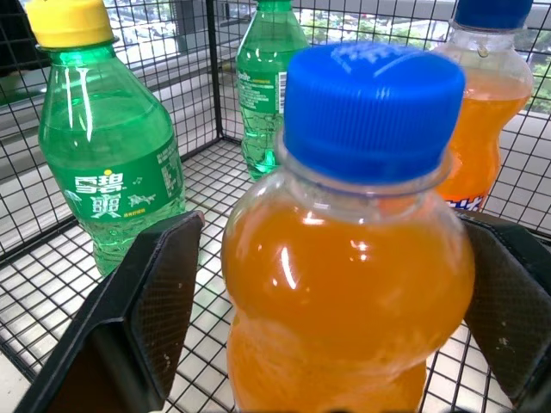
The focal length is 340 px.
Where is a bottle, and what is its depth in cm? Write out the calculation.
Pixel: (108, 142)
Edges: (42, 150), (154, 97)
Span in the image = sqrt((154 - 42)**2 + (150 - 97)**2) = 124 px
Physical span ~ 5.6 cm
Distance from the camera = focal length * physical span / span in the image = 340 * 5.6 / 124 = 15.4 cm
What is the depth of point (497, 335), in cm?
7.2
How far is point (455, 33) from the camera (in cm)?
15.7
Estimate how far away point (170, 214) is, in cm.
19.1
